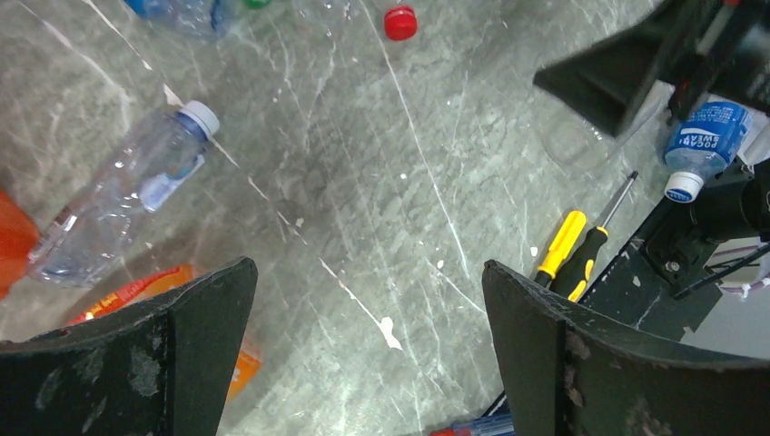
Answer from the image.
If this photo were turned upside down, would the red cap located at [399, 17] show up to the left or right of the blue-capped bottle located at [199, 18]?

left

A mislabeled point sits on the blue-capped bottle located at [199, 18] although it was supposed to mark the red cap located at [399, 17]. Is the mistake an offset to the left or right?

left

